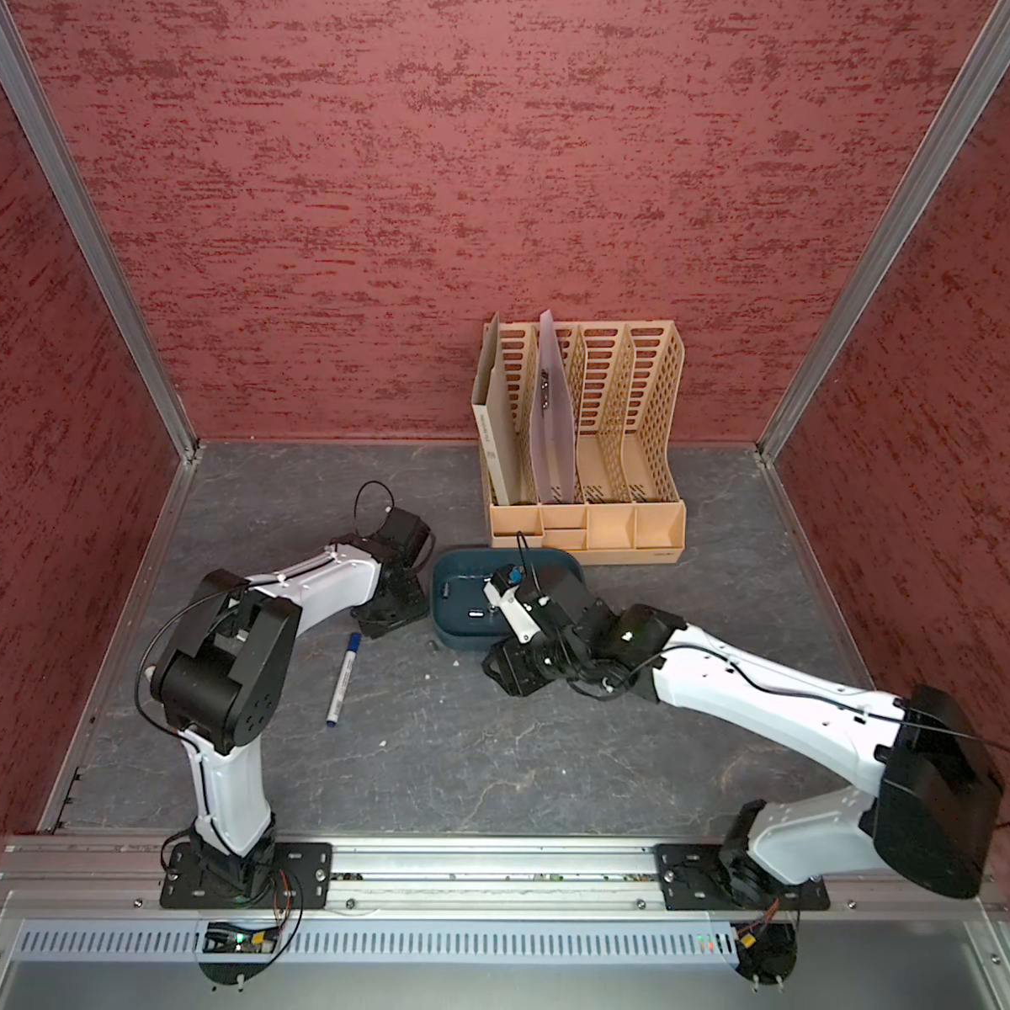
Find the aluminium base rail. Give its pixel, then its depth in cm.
(375, 883), 76.0 cm
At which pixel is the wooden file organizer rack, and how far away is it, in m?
(629, 508), 1.032 m
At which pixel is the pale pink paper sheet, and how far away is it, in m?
(551, 454), 1.212 m
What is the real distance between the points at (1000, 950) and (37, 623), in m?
1.26
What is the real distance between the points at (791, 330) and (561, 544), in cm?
55.6
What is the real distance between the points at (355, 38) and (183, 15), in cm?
20.4
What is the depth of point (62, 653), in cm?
88.7
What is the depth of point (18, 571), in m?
0.79
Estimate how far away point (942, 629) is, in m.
0.83
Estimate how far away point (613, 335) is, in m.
1.06
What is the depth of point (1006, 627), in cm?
74.1
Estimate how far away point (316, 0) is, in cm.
71.3
